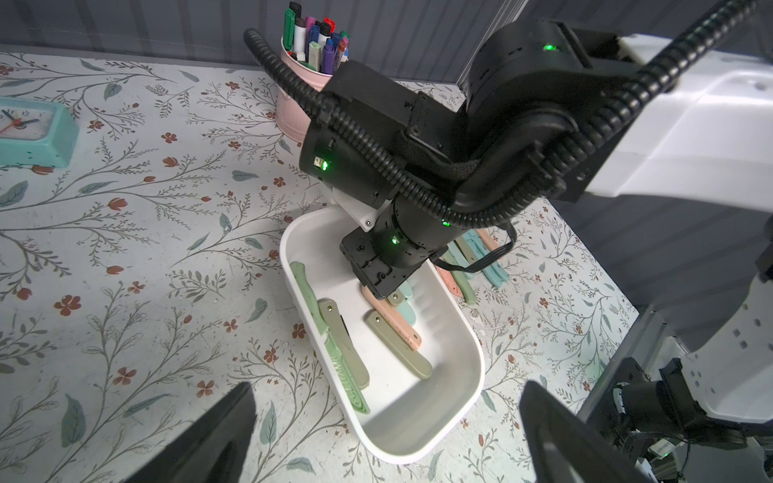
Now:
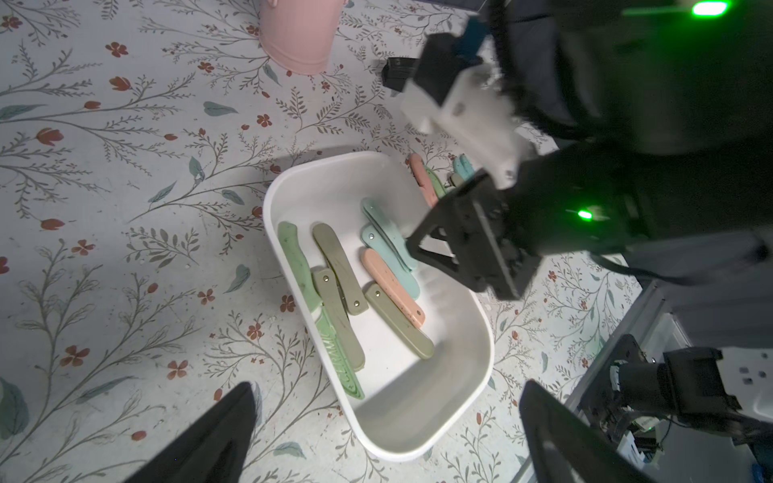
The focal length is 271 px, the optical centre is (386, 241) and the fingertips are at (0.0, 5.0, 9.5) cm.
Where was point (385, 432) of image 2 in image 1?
[389, 445]
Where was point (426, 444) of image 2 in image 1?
[425, 446]
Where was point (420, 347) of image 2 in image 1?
[419, 368]
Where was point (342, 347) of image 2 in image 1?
[347, 367]
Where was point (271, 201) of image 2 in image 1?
[285, 243]
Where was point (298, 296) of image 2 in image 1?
[309, 320]
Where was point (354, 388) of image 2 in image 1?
[360, 404]
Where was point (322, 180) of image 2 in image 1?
[326, 225]
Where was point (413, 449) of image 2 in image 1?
[414, 452]
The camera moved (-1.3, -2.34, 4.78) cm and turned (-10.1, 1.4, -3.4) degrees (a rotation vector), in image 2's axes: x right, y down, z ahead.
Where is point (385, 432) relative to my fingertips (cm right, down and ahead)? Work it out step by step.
Same point in image 1: (389, 445)
Lens distortion: small
Without the rotation = (389, 445) rotated by (10.1, -1.4, 3.4) degrees = (373, 378)
Parallax in y = 378 - 432 = -54 px
Pixels from centre = 378 - 241 = 137 px
Depth = (focal length · move down - pixels from centre · move ahead) / parallax = (271 · (-2.34) - 137 · 4.78) / (-54) = (-634.14 - 654.86) / (-54) = -1289 / (-54) = 23.9 cm
Right of the camera ≈ -0.1 cm
Down from the camera ≈ 15.8 cm
Offset = (right, down, depth) - fingertips = (-0.1, 15.8, 23.9) - (0.0, 5.0, 9.5) = (-0.1, 10.8, 14.4) cm
If I closed now, would that point be between the fingertips? no
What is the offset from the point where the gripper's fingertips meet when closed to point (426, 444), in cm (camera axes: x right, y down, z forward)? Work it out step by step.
Same point in image 1: (425, 446)
Lens distortion: small
Without the rotation = (425, 446) rotated by (10.1, -1.4, 3.4) degrees = (405, 380)
Parallax in y = 380 - 444 = -64 px
Pixels from centre = 380 - 241 = 139 px
Depth = (focal length · move down - pixels from centre · move ahead) / parallax = (271 · (-2.34) - 139 · 4.78) / (-64) = (-634.14 - 664.42) / (-64) = -1298.56 / (-64) = 20.3 cm
Right of the camera ≈ 3.0 cm
Down from the camera ≈ 14.3 cm
Offset = (right, down, depth) - fingertips = (3.0, 14.3, 20.3) - (0.0, 5.0, 9.5) = (3.0, 9.3, 10.8) cm
If I closed now, would that point be between the fingertips? no
